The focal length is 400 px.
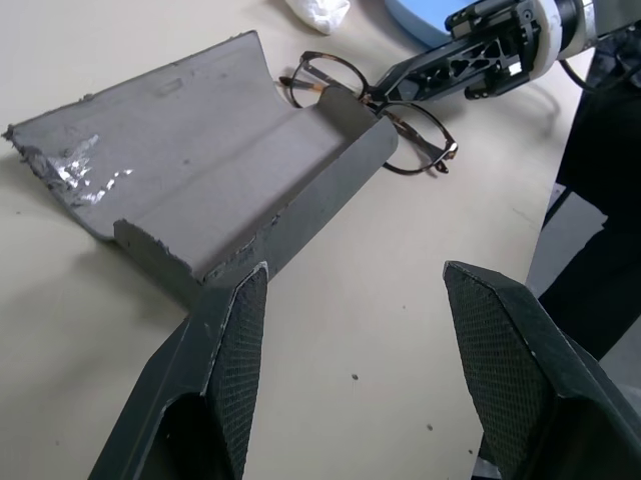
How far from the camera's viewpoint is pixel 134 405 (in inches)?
2.37

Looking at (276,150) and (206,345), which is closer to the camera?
(206,345)

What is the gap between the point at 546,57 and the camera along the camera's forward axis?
264mm

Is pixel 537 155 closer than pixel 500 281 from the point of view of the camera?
No

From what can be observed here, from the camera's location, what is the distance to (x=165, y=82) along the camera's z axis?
8.35 inches

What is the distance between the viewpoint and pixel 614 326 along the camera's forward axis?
0.695 m

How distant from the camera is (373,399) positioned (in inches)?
6.68

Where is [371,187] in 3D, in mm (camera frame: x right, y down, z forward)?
(32, -35, 248)

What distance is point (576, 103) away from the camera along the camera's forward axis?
39.8 centimetres

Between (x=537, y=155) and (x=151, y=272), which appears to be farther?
(x=537, y=155)

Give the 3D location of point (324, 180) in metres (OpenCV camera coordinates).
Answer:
(0.002, -0.031, 0.194)

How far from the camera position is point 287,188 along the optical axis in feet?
0.728

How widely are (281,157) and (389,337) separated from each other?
4.70 inches

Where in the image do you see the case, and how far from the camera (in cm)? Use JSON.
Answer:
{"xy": [201, 170], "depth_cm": 21.5}

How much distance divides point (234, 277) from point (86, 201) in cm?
12.8

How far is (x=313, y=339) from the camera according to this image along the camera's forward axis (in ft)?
0.586

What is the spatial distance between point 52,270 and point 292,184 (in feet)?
0.401

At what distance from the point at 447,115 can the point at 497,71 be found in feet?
0.165
